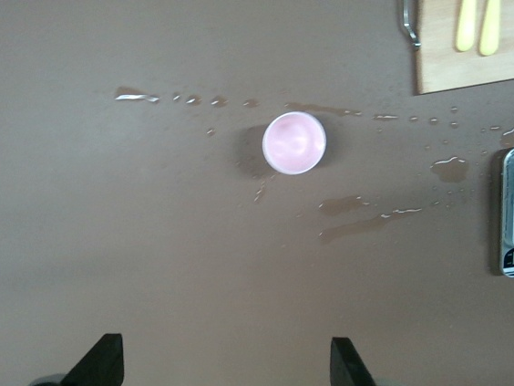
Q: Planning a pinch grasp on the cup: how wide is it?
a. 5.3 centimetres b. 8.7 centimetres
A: b.
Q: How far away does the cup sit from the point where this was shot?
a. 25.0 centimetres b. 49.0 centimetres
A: b.
